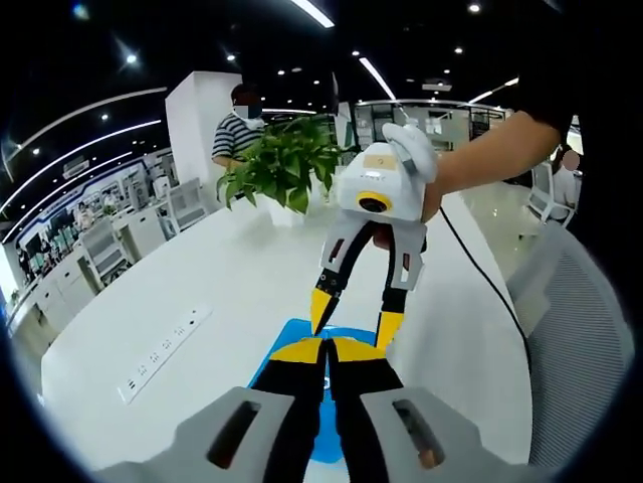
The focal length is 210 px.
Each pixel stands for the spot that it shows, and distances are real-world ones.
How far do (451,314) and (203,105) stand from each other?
3.520 metres

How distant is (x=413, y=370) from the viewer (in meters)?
0.226

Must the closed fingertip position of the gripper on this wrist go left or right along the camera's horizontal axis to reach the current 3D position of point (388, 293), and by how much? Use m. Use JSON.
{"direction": "right", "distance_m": 0.053}

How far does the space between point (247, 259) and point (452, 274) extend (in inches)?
19.82

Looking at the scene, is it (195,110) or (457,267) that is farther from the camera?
(195,110)

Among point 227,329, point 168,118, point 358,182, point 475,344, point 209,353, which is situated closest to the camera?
point 358,182

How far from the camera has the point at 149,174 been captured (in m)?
3.743

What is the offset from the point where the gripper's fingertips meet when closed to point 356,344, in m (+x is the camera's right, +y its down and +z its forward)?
(0.012, -0.006, -0.017)

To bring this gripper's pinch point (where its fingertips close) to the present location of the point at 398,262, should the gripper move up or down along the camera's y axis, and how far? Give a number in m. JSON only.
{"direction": "up", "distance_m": 0.040}

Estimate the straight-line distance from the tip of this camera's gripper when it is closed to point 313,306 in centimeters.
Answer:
9.1

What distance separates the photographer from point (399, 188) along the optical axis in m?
0.141

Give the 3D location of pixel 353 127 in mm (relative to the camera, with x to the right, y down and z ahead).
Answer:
(255, -1061, 1747)

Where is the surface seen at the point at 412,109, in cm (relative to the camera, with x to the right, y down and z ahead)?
(247.4, -378.3, 481.0)

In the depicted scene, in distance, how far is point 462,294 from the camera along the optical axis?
12.78 inches

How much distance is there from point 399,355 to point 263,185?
0.520 meters

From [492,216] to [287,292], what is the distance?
3.193 meters

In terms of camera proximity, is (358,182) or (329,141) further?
(329,141)

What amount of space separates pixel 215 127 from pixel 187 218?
1558mm

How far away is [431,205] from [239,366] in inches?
13.28

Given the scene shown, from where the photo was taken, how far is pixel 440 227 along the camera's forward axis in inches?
21.88

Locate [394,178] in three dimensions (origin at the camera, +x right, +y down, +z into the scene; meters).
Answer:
(0.049, -0.045, 0.140)

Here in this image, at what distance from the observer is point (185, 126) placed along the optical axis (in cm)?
236.5

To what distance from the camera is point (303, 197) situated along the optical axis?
597 mm

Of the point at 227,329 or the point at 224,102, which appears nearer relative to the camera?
the point at 227,329

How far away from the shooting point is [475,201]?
9.478ft

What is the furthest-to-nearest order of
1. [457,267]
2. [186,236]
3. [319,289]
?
1. [186,236]
2. [457,267]
3. [319,289]

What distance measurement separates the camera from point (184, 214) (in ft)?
6.667
